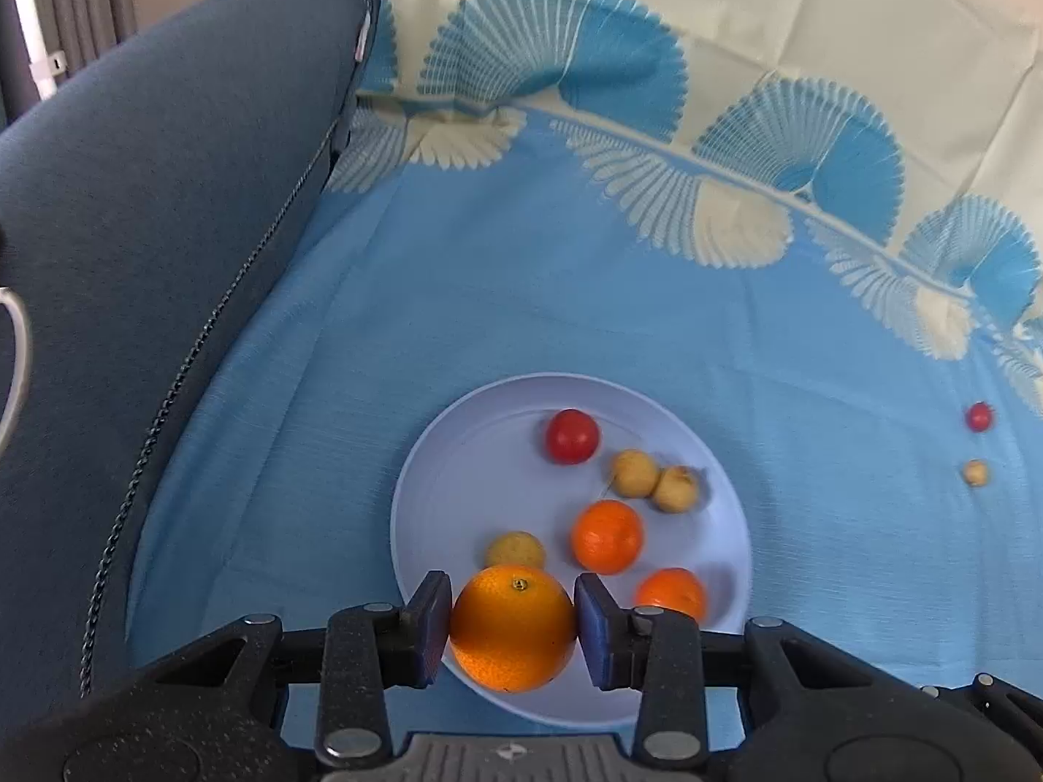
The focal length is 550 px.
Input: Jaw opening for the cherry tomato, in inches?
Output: 1.2 inches.
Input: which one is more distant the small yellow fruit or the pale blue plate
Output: The small yellow fruit.
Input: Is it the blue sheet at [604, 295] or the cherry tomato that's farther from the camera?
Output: The blue sheet.
